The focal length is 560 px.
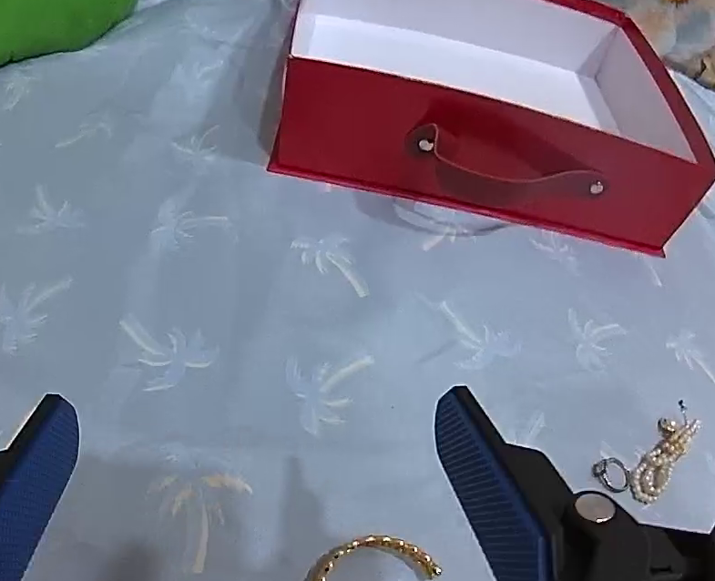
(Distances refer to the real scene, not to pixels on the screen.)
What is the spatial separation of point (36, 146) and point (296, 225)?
0.642 ft

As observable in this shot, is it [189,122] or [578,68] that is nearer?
[189,122]

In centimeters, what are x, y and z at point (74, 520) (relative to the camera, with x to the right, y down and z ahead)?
(-11.2, 9.8, 19.6)

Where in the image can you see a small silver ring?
(610, 472)

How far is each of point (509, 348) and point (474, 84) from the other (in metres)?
0.286

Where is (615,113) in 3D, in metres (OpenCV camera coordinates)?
(0.270, -0.171, 0.511)

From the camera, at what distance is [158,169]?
34.8 cm

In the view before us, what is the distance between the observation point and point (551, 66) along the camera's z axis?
54.6cm

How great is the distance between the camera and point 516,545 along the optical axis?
8.1 centimetres

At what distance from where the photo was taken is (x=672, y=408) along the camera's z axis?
0.311 meters

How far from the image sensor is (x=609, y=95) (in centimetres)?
52.3

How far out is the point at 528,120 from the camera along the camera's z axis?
332mm

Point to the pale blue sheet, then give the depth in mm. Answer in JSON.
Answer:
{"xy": [71, 291], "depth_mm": 270}

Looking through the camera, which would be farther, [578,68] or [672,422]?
[578,68]

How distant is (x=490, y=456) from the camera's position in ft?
0.313

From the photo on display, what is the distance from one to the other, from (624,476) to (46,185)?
15.36 inches

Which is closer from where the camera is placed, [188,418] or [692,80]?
[188,418]

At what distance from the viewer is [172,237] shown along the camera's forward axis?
1.028ft

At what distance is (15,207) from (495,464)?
0.322m
